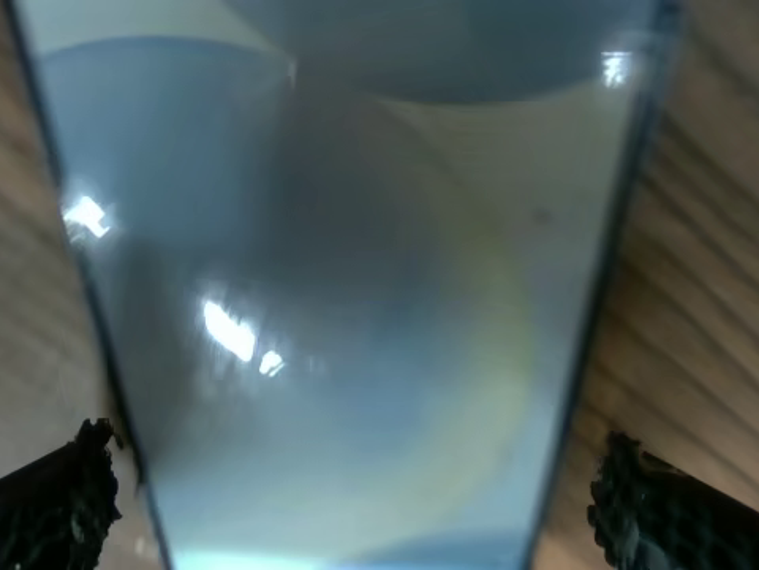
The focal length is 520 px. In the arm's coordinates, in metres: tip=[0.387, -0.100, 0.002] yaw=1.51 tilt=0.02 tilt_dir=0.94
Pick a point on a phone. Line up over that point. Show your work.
Phone: pixel (345, 165)
Where the gripper would land: (356, 467)
Error right in the image ≈ -0.001 m
Error up in the image ≈ 0.056 m
Image right, in the arm's axes = (cos(yaw), sin(yaw)) = (cos(1.51), sin(1.51)) = (0.061, 0.998)
Image up, in the arm's axes = (-sin(yaw), cos(yaw)) = (-0.998, 0.061)
Move = error right · image right + error up · image up = -0.001 · (0.061, 0.998) + 0.056 · (-0.998, 0.061) = (-0.056, 0.002) m
New position = tip + move = (0.387, -0.100) + (-0.056, 0.002) = (0.331, -0.098) m
Distance to move = √((-0.056)² + 0.002²) = 0.056 m
Lined up already (within 0.02 m)? 0.056 ≥ 0.02, so no
